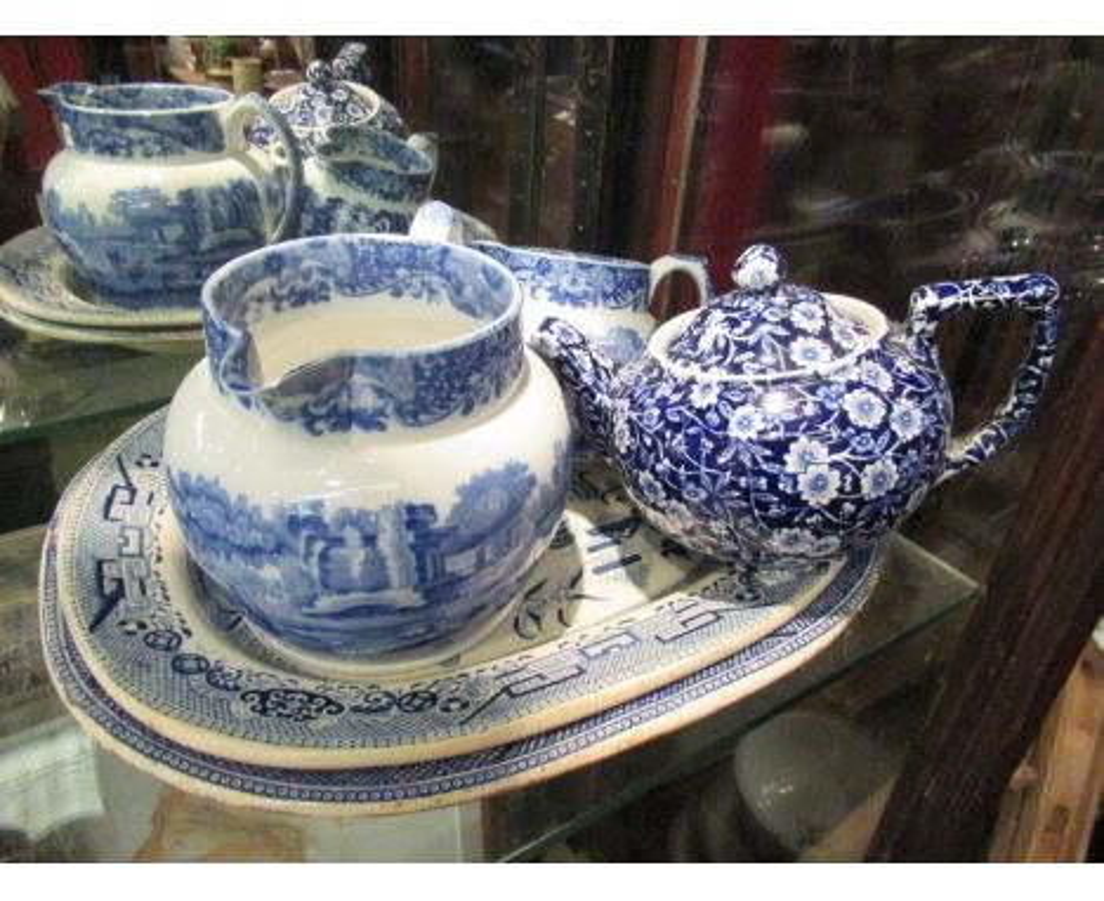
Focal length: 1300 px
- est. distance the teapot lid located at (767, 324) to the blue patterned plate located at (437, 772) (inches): 9.1
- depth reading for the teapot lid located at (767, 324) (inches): 21.9
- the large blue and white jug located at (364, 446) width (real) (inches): 6.3
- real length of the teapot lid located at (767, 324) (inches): 3.4
